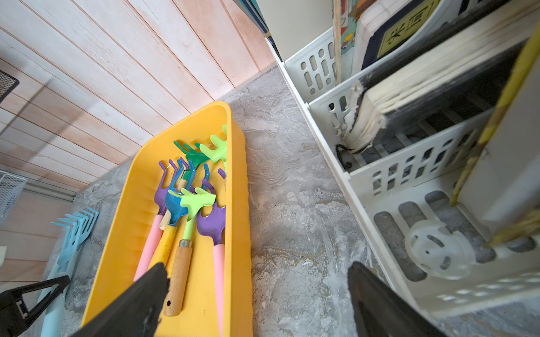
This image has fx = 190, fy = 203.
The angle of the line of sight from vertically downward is 39°.
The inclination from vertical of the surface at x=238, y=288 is 15°.
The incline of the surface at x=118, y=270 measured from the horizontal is 82°.
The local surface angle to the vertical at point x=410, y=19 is 18°.
